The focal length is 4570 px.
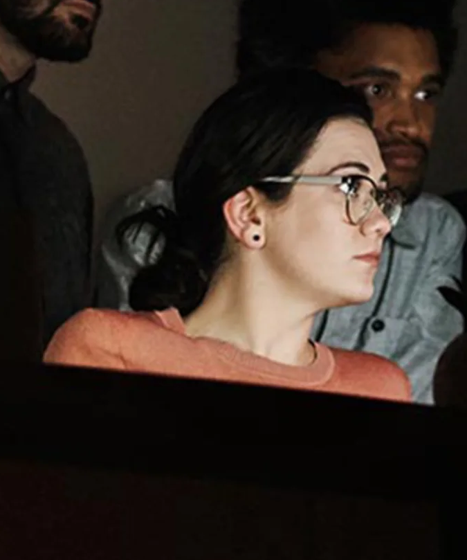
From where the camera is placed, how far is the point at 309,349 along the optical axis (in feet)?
18.2

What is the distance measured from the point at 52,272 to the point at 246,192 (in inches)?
43.0

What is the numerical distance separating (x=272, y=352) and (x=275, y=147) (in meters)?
0.27

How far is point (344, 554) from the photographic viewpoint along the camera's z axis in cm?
268

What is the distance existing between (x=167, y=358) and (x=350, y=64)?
66.3 inches

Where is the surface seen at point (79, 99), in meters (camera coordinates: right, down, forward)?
(-0.23, -0.27, 6.96)

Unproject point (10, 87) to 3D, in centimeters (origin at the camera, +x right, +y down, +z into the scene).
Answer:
(-33, -28, 674)

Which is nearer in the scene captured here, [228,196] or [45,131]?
[228,196]

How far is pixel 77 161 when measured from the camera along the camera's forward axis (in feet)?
22.7

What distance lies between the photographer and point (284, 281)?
5.53 meters

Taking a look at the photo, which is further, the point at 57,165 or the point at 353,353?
the point at 57,165

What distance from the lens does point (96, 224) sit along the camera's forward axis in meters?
6.90

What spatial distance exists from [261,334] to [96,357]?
0.28m

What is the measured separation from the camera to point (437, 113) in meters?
7.33

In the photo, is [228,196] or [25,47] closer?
[228,196]

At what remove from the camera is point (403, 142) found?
23.2 feet

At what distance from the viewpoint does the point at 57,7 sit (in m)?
6.83

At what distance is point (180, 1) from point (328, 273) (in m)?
1.74

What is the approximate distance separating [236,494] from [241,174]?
299 centimetres

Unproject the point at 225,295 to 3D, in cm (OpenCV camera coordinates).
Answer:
(-1, 2, 558)

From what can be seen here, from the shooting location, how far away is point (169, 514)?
2655 mm
